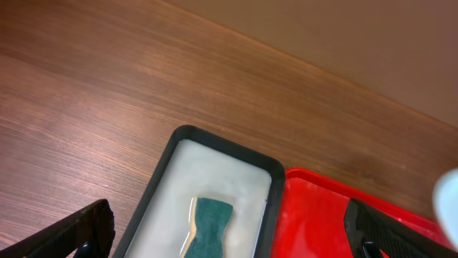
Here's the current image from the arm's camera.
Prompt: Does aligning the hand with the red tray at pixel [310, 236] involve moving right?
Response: Yes

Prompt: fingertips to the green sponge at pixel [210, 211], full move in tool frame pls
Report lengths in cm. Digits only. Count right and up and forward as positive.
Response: (-2.6, -17.3, 17.1)

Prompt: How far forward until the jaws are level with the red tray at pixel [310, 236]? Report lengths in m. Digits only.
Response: 0.186

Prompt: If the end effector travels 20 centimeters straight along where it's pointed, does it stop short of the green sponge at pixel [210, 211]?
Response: No

